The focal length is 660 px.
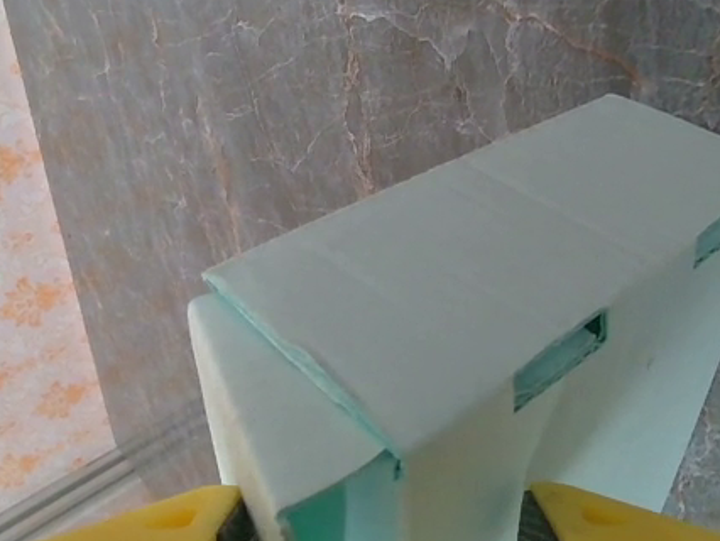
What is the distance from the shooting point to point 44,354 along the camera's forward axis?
63.2cm

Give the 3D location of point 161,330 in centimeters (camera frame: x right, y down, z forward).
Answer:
(-13.4, 4.0, 45.2)

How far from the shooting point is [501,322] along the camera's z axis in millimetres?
88

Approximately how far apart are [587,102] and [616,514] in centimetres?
9.7

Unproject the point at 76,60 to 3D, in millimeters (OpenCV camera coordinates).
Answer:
(-157, -117, 370)

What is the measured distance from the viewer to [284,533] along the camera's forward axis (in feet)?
0.241

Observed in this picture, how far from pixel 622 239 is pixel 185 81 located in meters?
0.229

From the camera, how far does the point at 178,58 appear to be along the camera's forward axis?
281 mm

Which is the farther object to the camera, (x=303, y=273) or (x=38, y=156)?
(x=38, y=156)

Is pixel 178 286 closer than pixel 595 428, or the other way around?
pixel 595 428

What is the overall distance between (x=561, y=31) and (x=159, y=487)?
64.1 centimetres

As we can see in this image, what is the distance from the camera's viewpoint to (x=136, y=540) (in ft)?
0.241

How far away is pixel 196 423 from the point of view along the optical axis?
478mm

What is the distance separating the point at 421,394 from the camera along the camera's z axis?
0.079 metres

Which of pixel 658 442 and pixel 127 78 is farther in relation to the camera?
pixel 127 78

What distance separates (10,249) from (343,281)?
1.734 feet

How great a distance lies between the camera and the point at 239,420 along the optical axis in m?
0.081

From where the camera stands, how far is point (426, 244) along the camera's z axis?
102 mm

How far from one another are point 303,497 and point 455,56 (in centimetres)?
12.9

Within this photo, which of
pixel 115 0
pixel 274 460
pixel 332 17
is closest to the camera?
pixel 274 460

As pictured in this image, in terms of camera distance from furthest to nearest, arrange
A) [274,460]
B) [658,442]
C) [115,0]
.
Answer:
[115,0], [658,442], [274,460]

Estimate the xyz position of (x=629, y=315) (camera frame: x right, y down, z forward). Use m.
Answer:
(0.040, 0.007, 0.097)

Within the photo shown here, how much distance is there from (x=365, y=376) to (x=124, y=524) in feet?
0.107
